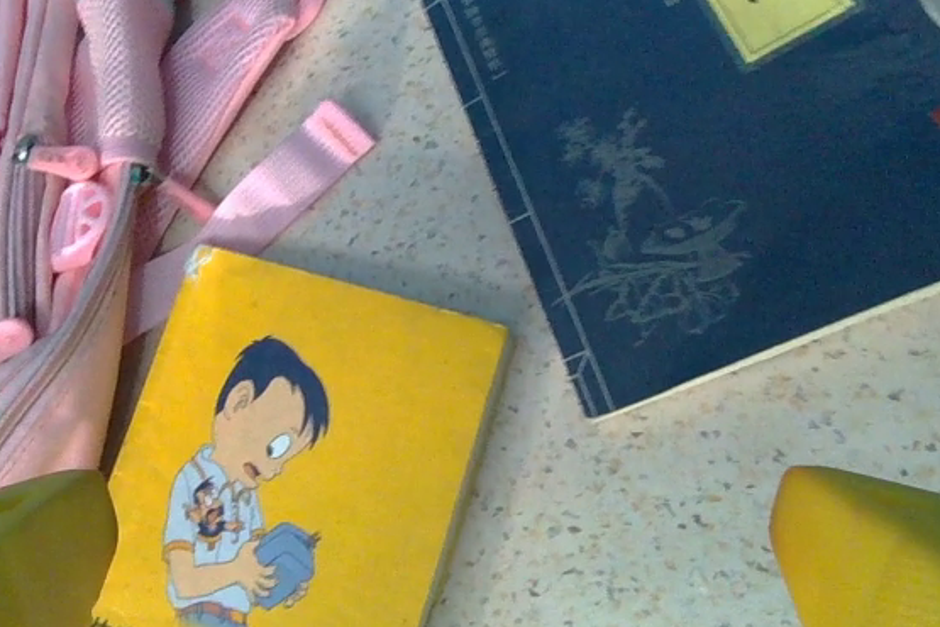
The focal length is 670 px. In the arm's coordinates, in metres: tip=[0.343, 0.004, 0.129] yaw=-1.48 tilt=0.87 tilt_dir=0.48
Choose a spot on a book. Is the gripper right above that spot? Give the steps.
Book: pixel (712, 88)
Going straight down, the gripper lands at: (604, 493)
Gap right in the image ≈ 0.046 m
Gap up in the image ≈ 0.114 m
Image right, in the arm's axes = (cos(yaw), sin(yaw)) = (cos(-1.48), sin(-1.48)) = (0.091, -0.996)
Image up, in the arm's axes = (-sin(yaw), cos(yaw)) = (0.996, 0.091)
Move = gap right * image right + gap up * image up = 0.046 * (0.091, -0.996) + 0.114 * (0.996, 0.091) = (0.118, -0.035) m
Target = tip + move = (0.343, 0.004) + (0.118, -0.035) = (0.461, -0.031) m
Distance to move = sqrt(0.118^2 + (-0.035)^2) = 0.123 m
Lined up (within 0.02 m)? 0.123 >= 0.02, so no
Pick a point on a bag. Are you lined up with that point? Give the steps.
Bag: pixel (53, 133)
Going straight down, the gripper lands at: (604, 493)
Gap right in the image ≈ -0.206 m
Gap up in the image ≈ 0.142 m
Image right, in the arm's axes = (cos(yaw), sin(yaw)) = (cos(-1.48), sin(-1.48)) = (0.091, -0.996)
Image up, in the arm's axes = (-sin(yaw), cos(yaw)) = (0.996, 0.091)
Move = gap right * image right + gap up * image up = -0.206 * (0.091, -0.996) + 0.142 * (0.996, 0.091) = (0.123, 0.218) m
Target = tip + move = (0.343, 0.004) + (0.123, 0.218) = (0.466, 0.222) m
Distance to move = sqrt(0.123^2 + 0.218^2) = 0.250 m
Lined up (within 0.02 m)? 0.250 >= 0.02, so no
